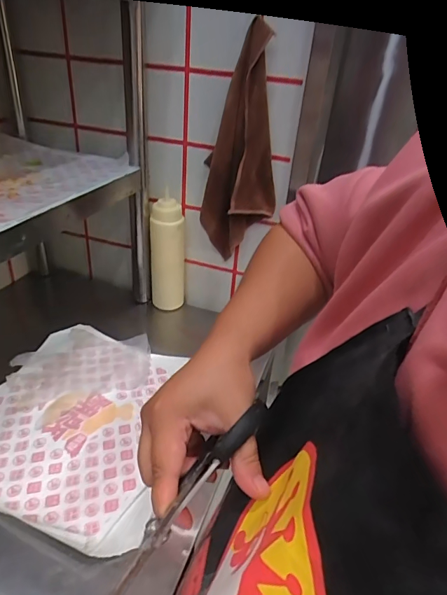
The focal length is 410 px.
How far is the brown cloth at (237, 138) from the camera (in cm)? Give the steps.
Edge pixels: (261, 16), (224, 260)
Physical span ≈ 42.0 cm
Span in pixels = sqrt((261 - 224)^2 + (260 - 16)^2) = 247 px
Distance = focal length * physical span / span in pixels = 410 * 42.0 / 247 = 69.7 cm
